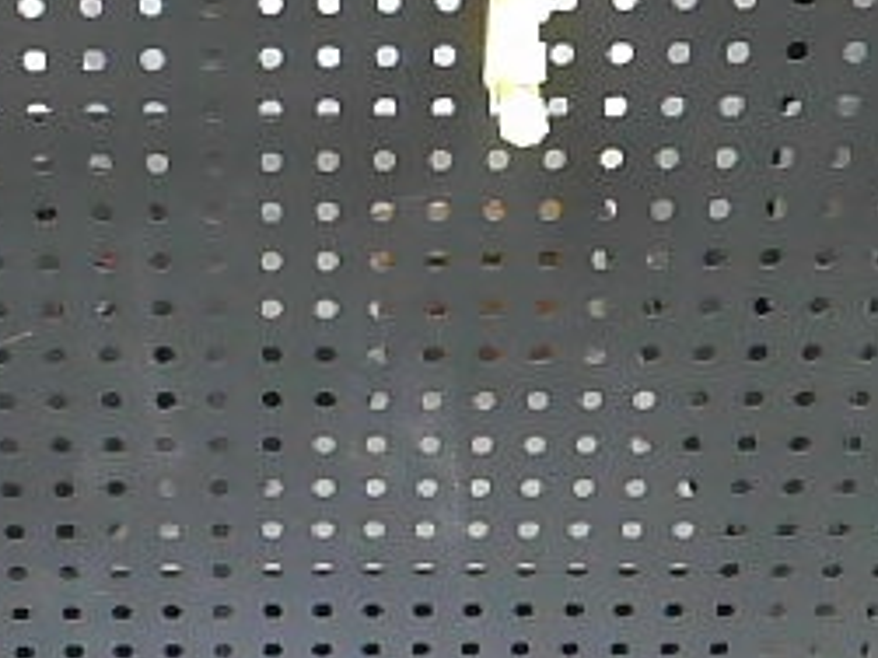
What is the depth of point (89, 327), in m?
0.500
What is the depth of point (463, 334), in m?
0.500
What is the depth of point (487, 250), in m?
0.489
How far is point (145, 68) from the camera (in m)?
0.465
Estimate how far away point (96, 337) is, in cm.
50.2
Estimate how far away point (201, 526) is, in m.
0.529
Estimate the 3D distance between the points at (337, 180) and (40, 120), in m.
0.084
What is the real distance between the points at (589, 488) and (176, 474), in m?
0.125
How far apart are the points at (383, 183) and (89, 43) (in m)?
0.090
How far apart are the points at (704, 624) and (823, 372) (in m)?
0.098
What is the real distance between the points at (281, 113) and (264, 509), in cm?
13.1
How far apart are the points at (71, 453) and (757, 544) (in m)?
0.214
